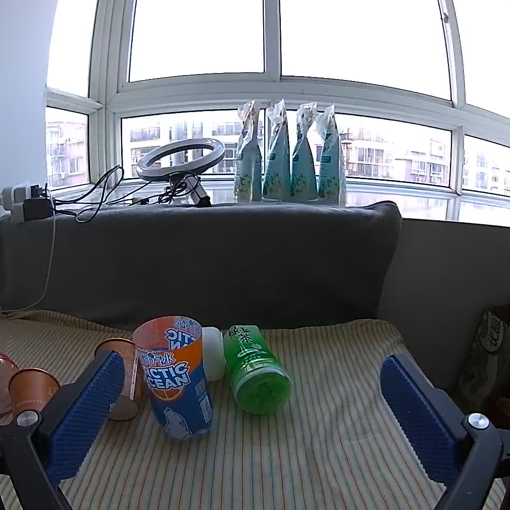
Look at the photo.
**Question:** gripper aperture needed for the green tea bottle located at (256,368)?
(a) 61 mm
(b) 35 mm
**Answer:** a

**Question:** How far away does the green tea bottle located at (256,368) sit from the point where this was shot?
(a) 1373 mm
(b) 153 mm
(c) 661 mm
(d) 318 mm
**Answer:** d

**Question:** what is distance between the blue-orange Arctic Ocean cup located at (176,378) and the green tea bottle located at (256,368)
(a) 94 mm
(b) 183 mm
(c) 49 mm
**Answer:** a

